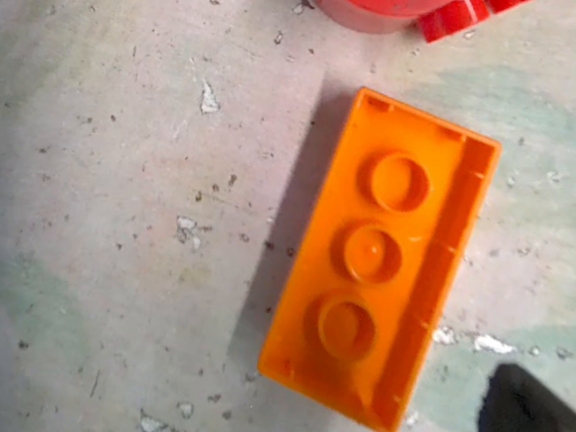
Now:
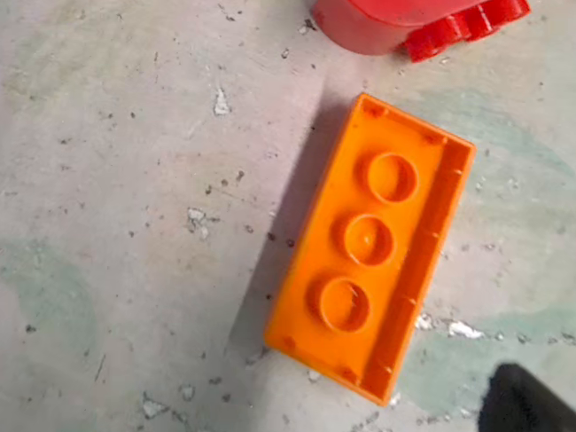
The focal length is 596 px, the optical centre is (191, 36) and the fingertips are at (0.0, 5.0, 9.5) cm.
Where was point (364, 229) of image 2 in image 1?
[369, 242]
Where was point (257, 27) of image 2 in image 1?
[245, 9]
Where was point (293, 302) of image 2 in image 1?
[292, 321]
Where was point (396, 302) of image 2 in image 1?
[407, 322]
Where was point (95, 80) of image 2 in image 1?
[71, 81]
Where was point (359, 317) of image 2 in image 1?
[364, 340]
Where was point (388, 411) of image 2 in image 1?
out of view
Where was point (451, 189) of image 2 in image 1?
[471, 194]
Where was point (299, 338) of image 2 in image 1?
[299, 361]
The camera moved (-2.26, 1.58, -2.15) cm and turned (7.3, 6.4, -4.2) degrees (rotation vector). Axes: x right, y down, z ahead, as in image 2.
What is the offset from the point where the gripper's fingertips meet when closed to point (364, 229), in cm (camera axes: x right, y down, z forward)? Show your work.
Same point in image 1: (369, 242)
Lens distortion: small
Without the rotation = (369, 242) rotated by (-7.3, -6.4, 4.2) degrees = (288, 335)
Shift in y = 335 − 229 = 106 px
Pixels from centre = 335 − 36 = 299 px
Depth = (focal length × move down − pixels from centre × move ahead) ÷ shift = (596 × 1.58 − 299 × (-2.15)) ÷ 106 = (941.68 − (-642.85)) ÷ 106 = 1584.53 ÷ 106 = 14.9 cm
Right of the camera ≈ 4.3 cm
Down from the camera ≈ 4.5 cm
From the fingertips = (right, down, depth) − fingertips = (4.3, 4.5, 14.9) − (0.0, 5.0, 9.5) = (4.3, -0.5, 5.4) cm
Between the fingers? no
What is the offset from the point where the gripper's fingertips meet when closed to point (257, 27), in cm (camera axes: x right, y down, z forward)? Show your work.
Same point in image 1: (245, 9)
Lens distortion: small
Without the rotation = (245, 9) rotated by (-7.3, -6.4, 4.2) degrees = (177, 87)
Shift in x = 177 − 257 = -80 px
Pixels from centre = 177 − 191 = -14 px
Depth = (focal length × move right − pixels from centre × move ahead) ÷ shift = (596 × (-2.26) − (-14) × (-2.15)) ÷ (-80) = (-1346.96 − 30.1) ÷ (-80) = -1377.06 ÷ (-80) = 17.2 cm
Right of the camera = (x − centre x) × depth ÷ focal length = (257 − 191) × 17.2 ÷ 596 = 1.9 cm
Down from the camera = (y − centre y) × depth ÷ focal length = (27 − 36) × 17.2 ÷ 596 = -0.3 cm
From the fingertips = (right, down, depth) − fingertips = (1.9, -0.3, 17.2) − (0.0, 5.0, 9.5) = (1.9, -5.3, 7.7) cm
Between the fingers? no
